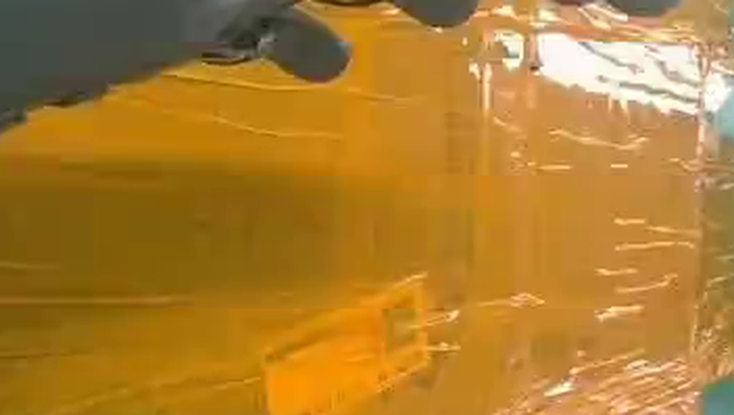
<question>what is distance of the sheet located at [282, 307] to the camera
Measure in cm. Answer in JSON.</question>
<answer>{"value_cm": 28.3}</answer>
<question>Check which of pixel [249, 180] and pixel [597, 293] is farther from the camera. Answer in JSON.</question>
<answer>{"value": "pixel [597, 293]"}</answer>
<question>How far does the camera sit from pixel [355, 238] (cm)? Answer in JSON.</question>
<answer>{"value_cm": 30.6}</answer>
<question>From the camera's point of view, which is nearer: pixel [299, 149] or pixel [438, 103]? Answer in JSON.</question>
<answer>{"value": "pixel [299, 149]"}</answer>
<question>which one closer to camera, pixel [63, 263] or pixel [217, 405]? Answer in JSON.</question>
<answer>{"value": "pixel [63, 263]"}</answer>
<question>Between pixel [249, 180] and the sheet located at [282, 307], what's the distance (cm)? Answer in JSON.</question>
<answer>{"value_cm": 4.1}</answer>
